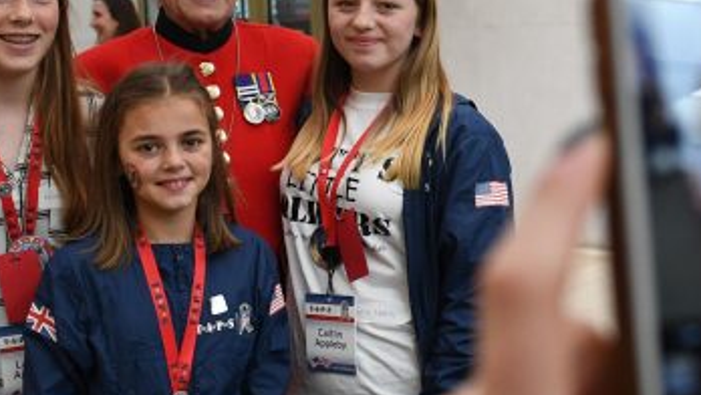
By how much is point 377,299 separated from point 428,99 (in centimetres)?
45

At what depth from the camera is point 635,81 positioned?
557 mm

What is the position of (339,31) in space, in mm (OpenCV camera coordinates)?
(-23, -366, 2338)

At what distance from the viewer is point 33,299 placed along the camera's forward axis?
2137 millimetres

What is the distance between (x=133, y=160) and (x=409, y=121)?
58 cm

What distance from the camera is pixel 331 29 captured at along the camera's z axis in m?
2.38

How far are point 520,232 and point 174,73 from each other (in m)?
1.89

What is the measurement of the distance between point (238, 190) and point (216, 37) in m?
0.40

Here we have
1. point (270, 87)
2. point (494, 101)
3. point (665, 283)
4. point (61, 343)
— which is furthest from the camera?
point (494, 101)

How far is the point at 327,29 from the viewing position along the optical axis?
7.88 feet

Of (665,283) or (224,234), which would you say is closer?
(665,283)

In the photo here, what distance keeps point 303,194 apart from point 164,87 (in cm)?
37

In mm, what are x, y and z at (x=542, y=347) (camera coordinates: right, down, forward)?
(80, 63, 434)

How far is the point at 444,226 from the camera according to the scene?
2.19 metres

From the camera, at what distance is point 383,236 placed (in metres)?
2.21

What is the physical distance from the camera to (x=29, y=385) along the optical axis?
212 cm

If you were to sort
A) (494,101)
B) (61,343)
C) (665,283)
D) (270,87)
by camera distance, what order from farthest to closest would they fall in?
(494,101) > (270,87) > (61,343) > (665,283)

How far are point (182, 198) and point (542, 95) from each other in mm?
4750

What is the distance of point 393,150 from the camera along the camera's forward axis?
222 cm

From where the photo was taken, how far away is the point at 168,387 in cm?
213

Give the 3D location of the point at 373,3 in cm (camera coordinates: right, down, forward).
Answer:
(5, -42, 230)

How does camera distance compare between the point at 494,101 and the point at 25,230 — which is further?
the point at 494,101

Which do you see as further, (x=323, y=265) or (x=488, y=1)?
(x=488, y=1)
